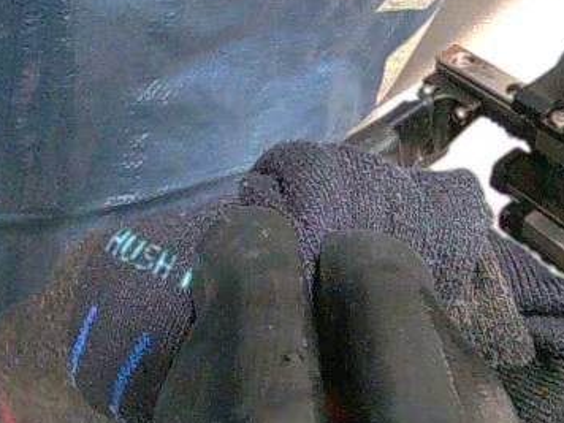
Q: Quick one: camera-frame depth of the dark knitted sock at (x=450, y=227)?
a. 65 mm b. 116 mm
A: b
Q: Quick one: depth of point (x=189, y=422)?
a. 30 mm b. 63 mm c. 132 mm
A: b
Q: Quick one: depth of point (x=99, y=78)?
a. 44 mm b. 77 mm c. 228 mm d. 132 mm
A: c
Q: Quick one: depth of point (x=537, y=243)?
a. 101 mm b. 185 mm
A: b
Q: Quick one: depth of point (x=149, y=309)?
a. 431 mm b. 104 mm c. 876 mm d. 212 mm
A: b
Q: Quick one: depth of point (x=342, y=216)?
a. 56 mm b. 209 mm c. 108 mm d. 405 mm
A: c
